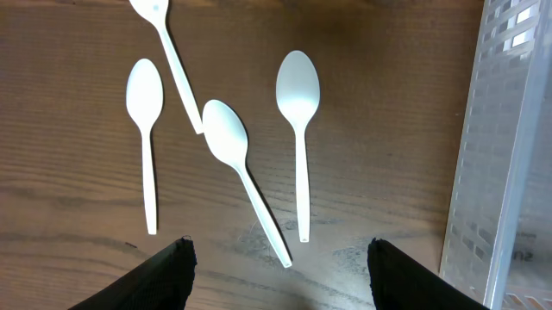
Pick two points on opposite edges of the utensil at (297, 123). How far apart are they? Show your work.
Actual size: about 15.1 cm
Edge pixels: (297, 51), (297, 221)
Size in pixels = 221 - 51 = 170 px
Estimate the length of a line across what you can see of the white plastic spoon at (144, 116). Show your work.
Actual size: about 14.2 cm
Edge pixels: (144, 58), (144, 206)
Size in pixels = 206 - 58 = 148 px
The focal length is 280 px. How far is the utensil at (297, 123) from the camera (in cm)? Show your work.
Distance = focal length * actual size / size in pixels = 280 * 15.1 / 170 = 24.9 cm
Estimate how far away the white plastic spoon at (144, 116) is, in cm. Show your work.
Distance = focal length * actual size / size in pixels = 280 * 14.2 / 148 = 26.9 cm
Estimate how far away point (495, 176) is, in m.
0.164
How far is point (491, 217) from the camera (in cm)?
16.2
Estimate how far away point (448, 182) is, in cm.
23.4
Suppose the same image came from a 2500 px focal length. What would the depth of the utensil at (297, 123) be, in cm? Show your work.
Distance = focal length * actual size / size in pixels = 2500 * 15.1 / 170 = 222.1 cm
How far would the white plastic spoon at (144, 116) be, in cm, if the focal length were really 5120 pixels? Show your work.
Distance = focal length * actual size / size in pixels = 5120 * 14.2 / 148 = 491.2 cm
